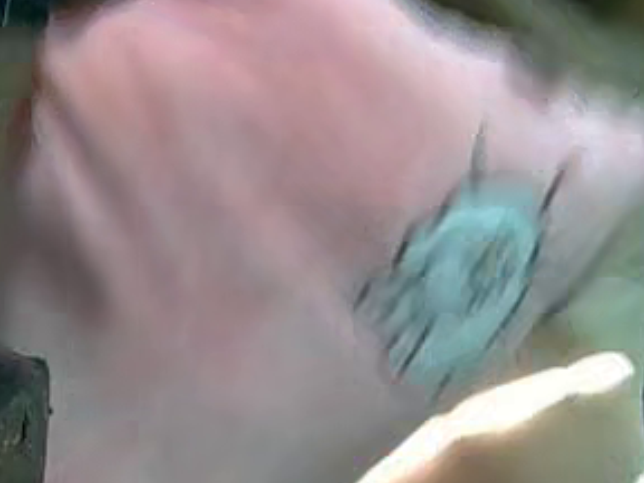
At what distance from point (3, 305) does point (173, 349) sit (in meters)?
0.07

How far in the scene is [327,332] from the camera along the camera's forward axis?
357mm

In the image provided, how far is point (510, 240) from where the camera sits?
363mm

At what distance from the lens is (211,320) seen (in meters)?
0.35

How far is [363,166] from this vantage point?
336mm

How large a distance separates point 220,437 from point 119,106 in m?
0.14

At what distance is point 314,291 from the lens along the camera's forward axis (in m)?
0.35

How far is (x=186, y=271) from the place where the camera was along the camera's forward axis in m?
0.34

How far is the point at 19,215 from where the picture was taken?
32.7 centimetres

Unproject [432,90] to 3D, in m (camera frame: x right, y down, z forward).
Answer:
(0.040, -0.054, 0.337)

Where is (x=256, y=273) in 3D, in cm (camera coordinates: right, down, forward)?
(-2.5, 1.3, 34.3)

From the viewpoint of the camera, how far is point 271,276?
0.34 metres

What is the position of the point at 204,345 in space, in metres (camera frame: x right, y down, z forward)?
(-0.046, 0.041, 0.351)

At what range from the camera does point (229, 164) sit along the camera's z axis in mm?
330

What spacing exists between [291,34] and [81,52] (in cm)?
7.3

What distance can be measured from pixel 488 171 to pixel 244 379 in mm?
124

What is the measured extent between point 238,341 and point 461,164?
0.355ft

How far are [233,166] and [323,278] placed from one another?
5.5cm
